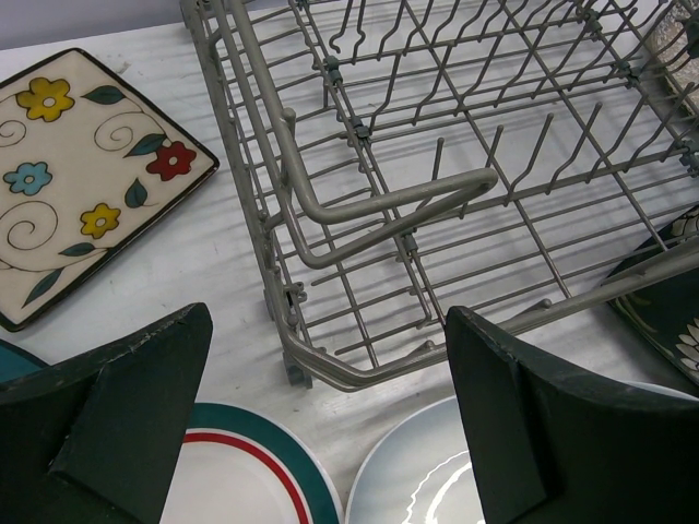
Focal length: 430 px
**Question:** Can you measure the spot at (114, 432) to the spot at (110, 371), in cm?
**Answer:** 1.3

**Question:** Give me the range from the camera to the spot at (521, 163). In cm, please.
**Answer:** 42.5

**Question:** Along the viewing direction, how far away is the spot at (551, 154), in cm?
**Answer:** 43.2

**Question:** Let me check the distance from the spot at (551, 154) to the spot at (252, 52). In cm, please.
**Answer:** 38.1

